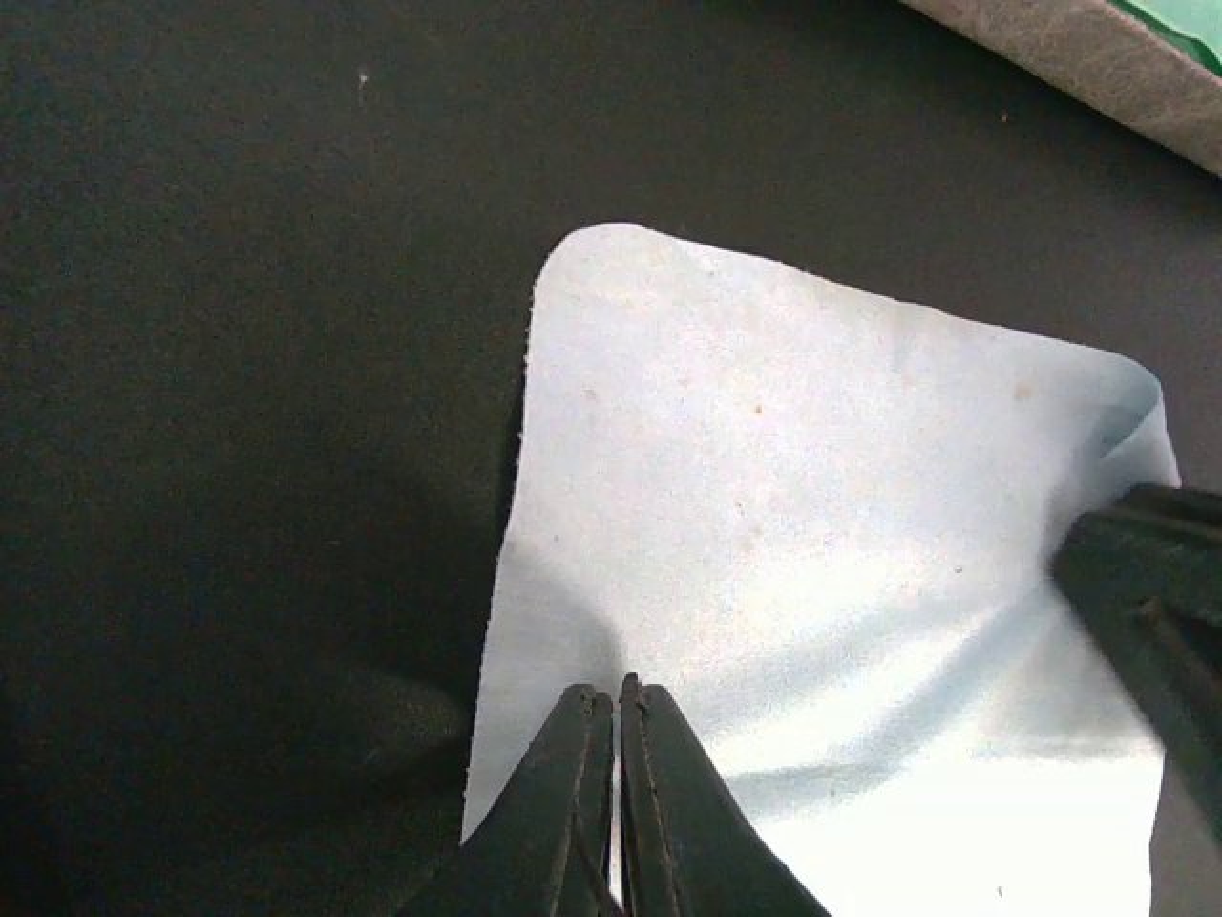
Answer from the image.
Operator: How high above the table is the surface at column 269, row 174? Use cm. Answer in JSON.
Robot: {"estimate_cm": 0.0}
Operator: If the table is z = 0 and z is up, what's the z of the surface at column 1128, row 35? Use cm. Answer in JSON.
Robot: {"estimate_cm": 1.6}
